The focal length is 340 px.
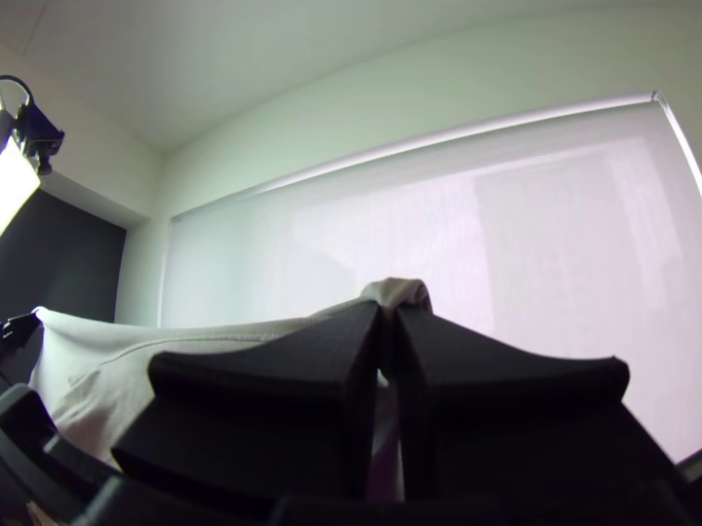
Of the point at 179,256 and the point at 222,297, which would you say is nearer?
the point at 222,297

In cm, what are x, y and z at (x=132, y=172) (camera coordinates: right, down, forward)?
(-114.7, -41.8, 141.9)

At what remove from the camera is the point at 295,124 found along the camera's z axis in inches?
41.09

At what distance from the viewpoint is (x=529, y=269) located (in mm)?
642

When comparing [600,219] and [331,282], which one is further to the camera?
[331,282]

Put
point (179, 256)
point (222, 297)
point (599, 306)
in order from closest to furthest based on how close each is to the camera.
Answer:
point (599, 306), point (222, 297), point (179, 256)

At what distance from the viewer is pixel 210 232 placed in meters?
1.167

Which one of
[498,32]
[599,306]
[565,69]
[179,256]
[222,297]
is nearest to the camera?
[599,306]

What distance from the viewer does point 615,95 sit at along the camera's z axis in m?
0.570

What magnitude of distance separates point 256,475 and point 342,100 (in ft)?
3.527

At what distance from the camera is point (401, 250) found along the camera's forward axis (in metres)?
0.790

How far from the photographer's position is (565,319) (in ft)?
1.921

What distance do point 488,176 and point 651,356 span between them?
22.59 inches

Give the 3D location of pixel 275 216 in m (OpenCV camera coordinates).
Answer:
(-0.234, -0.139, 1.012)

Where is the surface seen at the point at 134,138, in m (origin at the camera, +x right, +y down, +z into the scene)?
(-1.147, -0.590, 1.383)

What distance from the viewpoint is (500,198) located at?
2.296 ft

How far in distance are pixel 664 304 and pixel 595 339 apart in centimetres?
18.5

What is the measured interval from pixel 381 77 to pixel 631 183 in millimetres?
775

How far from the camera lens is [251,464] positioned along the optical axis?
0.111ft

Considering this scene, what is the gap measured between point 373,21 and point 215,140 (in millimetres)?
823

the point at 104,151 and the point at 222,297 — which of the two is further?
the point at 104,151

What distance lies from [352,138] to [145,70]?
922 millimetres

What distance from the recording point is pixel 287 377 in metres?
0.044
